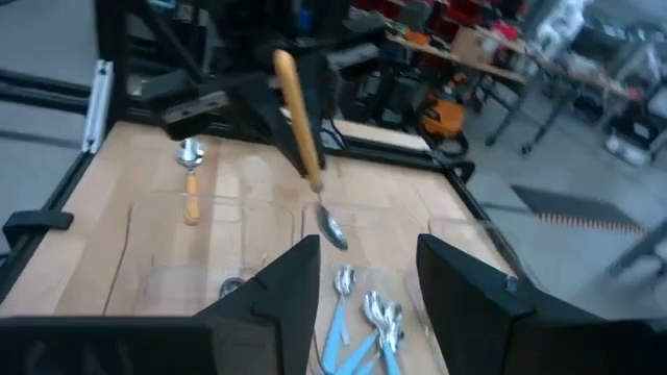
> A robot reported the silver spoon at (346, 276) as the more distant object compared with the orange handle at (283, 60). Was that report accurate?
Yes.
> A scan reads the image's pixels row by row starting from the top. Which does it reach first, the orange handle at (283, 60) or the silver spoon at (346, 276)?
The orange handle.
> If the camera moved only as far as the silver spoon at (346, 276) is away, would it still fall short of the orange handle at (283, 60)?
No.
